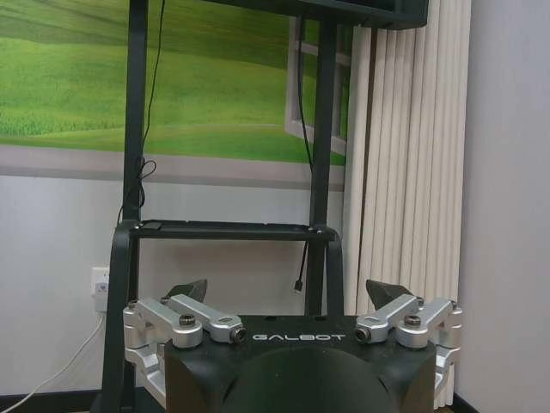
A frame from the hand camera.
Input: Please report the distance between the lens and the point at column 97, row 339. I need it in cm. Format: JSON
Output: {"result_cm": 98.7}
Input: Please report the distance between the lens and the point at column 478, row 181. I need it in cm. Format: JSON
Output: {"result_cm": 101.2}
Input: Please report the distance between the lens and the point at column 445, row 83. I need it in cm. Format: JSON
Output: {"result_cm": 99.8}
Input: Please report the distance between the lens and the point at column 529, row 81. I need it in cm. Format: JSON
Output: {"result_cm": 86.3}
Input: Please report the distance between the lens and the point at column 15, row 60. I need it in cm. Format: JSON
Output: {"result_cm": 90.0}
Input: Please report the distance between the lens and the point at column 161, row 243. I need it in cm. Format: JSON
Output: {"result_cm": 100.6}
